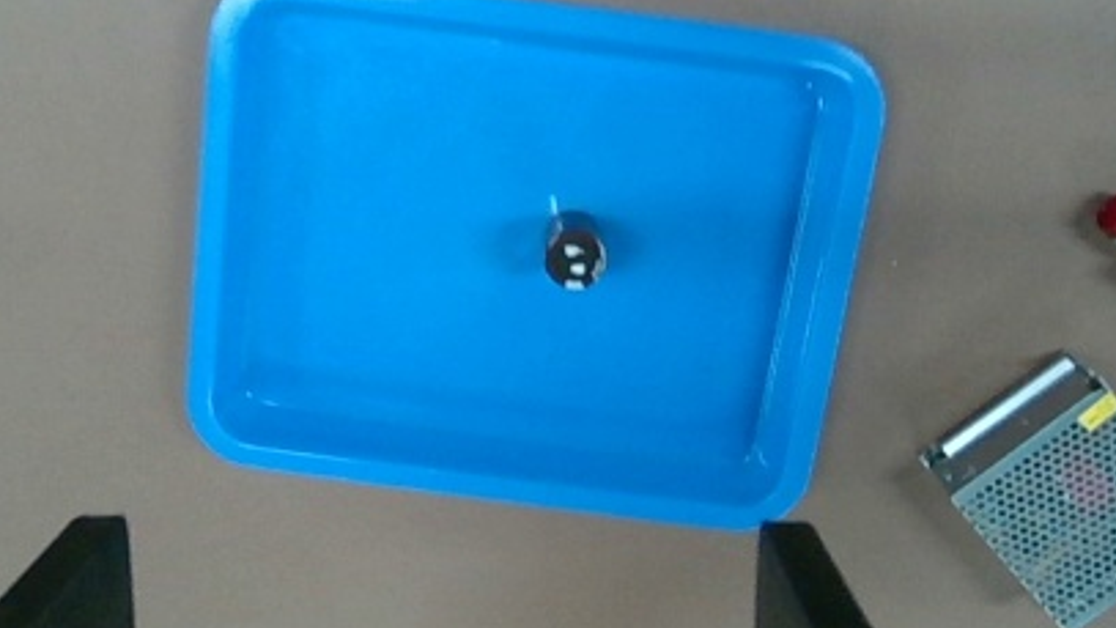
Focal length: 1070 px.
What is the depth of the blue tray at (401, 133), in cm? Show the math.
Real span ≈ 33.1 cm
Edges: (201, 210), (846, 292)
Apparent span = √((846 − 201)² + (292 − 210)²) = 650 px
Distance from the camera = focal length × real span / apparent span = 1070 × 33.1 / 650 = 54.5 cm
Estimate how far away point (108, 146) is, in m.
0.565
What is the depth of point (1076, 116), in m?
0.552
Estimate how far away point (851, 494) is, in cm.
59.9
